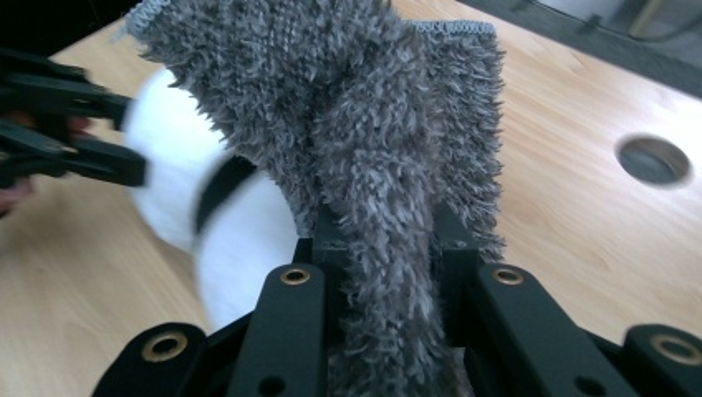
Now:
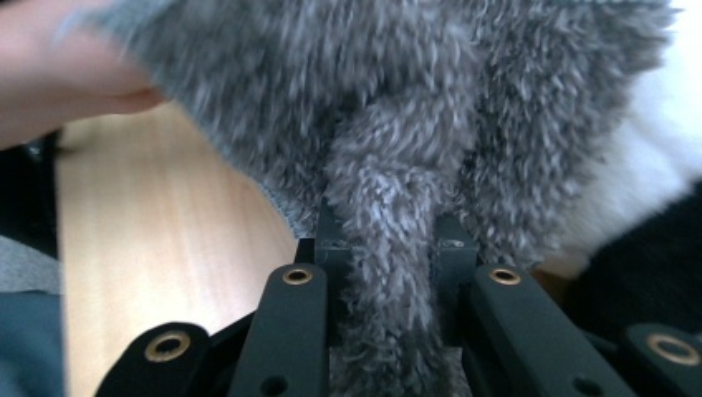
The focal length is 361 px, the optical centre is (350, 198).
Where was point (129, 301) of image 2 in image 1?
out of view
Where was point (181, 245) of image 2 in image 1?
out of view
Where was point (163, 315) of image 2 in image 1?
out of view
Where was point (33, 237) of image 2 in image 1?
out of view
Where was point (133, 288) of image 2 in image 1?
out of view
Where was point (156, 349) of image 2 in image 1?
on the gripper
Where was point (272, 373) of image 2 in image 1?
on the gripper
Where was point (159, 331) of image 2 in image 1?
on the gripper
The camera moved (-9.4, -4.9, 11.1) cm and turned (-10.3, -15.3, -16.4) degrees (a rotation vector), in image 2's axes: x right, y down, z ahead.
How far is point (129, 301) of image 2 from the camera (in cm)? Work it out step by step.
In image 1: out of view, so can't triangulate
Depth: about 20.3 cm
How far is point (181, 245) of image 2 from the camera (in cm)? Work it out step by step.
In image 1: out of view, so can't triangulate
Depth: about 21.1 cm
